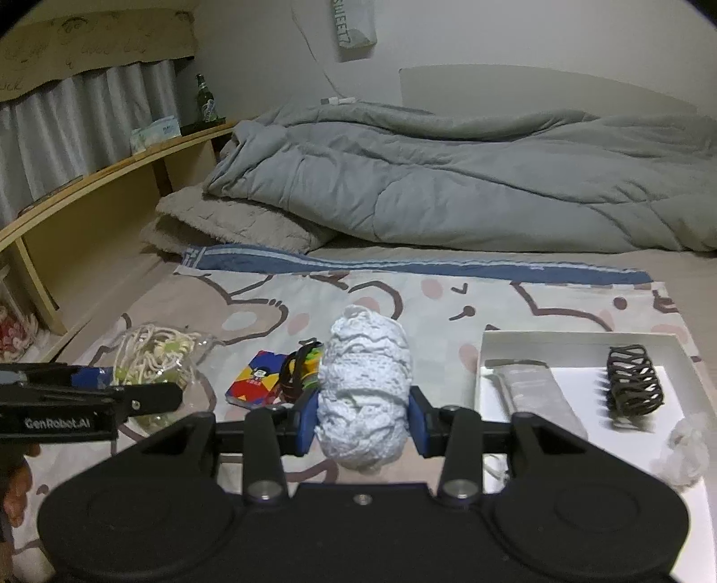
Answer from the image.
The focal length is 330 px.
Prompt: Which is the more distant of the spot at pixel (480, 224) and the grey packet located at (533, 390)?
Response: Between the spot at pixel (480, 224) and the grey packet located at (533, 390), the greater distance from the camera belongs to the spot at pixel (480, 224).

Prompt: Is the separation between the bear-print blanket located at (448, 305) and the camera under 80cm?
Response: Yes.

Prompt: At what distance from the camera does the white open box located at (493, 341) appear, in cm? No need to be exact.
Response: The white open box located at (493, 341) appears at a camera distance of 35cm.

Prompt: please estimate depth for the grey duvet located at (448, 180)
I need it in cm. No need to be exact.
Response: In this image, the depth of the grey duvet located at (448, 180) is roughly 65cm.

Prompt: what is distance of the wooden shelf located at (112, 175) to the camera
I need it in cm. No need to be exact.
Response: From the viewpoint of this photo, the wooden shelf located at (112, 175) is 58cm away.

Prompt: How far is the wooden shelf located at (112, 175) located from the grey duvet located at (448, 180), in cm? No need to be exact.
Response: distance from the wooden shelf located at (112, 175) to the grey duvet located at (448, 180) is roughly 79cm

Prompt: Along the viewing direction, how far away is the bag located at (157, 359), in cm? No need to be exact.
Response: The bag located at (157, 359) is at a depth of 19cm.

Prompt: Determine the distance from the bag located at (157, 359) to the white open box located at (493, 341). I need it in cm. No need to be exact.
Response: A string stretched from the bag located at (157, 359) to the white open box located at (493, 341) would measure 32cm.

